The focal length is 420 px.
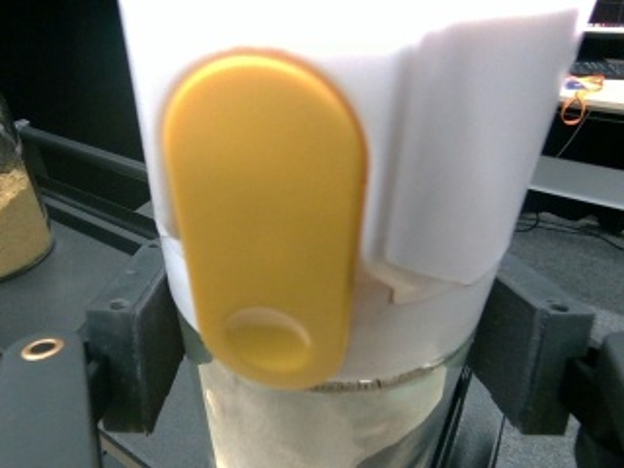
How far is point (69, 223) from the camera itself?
0.234m

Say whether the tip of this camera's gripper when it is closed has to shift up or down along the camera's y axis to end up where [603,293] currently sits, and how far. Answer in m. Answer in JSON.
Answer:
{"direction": "down", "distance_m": 0.198}

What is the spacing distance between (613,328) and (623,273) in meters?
0.328

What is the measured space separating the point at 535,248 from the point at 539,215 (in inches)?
7.75

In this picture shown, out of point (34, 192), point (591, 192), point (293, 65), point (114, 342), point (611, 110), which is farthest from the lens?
point (591, 192)

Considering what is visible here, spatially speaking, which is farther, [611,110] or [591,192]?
[591,192]

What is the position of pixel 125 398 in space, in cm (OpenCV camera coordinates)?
(-3.2, 2.8, 7.0)

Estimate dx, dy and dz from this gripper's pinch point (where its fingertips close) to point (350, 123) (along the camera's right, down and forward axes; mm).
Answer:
(4, -20, -69)

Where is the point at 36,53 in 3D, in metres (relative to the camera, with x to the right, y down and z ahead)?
(-0.736, -0.482, 1.069)

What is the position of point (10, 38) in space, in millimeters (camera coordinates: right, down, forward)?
(-755, -492, 998)

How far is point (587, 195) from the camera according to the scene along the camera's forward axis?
162.3 cm

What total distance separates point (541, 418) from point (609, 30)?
1.689 meters

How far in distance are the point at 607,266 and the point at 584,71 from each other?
759 millimetres

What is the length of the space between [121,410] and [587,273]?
6.145 ft

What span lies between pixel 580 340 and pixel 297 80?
0.065 meters

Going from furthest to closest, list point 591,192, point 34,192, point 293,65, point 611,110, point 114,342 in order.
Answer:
point 591,192, point 611,110, point 34,192, point 114,342, point 293,65

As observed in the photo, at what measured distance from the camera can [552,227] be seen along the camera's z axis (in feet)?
6.135

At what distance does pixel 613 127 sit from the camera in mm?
1490

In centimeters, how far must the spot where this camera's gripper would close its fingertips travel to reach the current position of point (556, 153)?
178.1

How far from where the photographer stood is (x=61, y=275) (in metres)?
0.196

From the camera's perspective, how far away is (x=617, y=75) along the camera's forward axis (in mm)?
1286

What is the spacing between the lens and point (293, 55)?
42mm

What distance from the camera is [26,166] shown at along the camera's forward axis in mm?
189

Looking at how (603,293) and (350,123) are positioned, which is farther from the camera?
(603,293)

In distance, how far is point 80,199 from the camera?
0.256m

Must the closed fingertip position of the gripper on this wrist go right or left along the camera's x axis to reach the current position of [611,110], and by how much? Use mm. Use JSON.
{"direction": "right", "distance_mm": 764}

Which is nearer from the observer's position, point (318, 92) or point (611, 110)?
point (318, 92)
